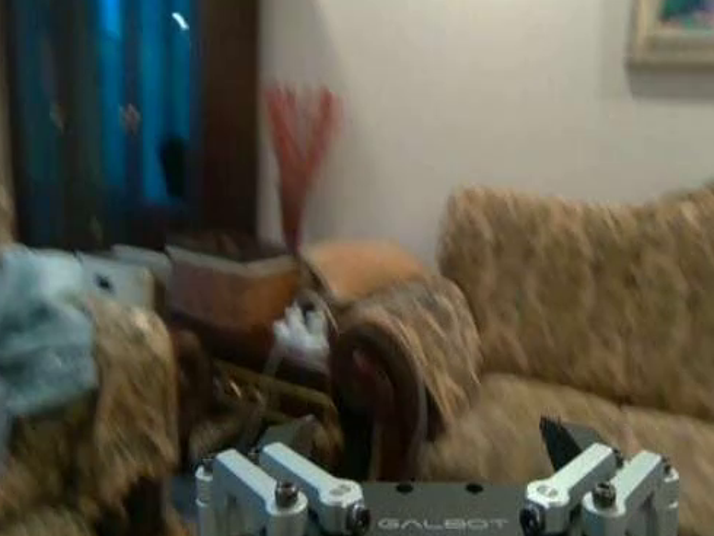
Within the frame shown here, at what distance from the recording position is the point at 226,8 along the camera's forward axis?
7.747ft

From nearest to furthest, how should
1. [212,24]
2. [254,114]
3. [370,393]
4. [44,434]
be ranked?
1. [44,434]
2. [370,393]
3. [212,24]
4. [254,114]

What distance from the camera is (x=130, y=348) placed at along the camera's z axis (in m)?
1.120

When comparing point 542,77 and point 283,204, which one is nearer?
point 542,77

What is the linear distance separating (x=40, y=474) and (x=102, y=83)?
196.8cm

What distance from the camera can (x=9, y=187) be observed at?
9.728ft

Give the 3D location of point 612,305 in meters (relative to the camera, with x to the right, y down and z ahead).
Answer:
(0.904, 0.098, 1.583)

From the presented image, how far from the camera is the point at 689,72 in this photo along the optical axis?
1.669 meters

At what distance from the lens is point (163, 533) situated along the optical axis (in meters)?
1.129

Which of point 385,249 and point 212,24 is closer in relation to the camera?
point 385,249

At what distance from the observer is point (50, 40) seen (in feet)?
8.935

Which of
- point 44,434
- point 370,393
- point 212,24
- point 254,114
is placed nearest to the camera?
point 44,434

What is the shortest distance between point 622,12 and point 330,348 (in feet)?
4.908

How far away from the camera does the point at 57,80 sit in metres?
2.719

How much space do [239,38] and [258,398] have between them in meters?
1.433

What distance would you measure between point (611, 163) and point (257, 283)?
1.440 meters

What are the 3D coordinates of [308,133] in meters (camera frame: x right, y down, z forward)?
(-0.231, -0.492, 2.331)

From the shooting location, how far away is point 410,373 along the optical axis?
133.1 cm

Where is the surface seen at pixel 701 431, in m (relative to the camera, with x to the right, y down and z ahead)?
(1.077, 0.385, 1.364)

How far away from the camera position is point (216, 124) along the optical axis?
2.370 meters

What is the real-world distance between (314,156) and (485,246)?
3.126 ft

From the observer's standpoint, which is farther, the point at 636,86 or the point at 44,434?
the point at 636,86

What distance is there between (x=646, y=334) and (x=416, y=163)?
1127 mm
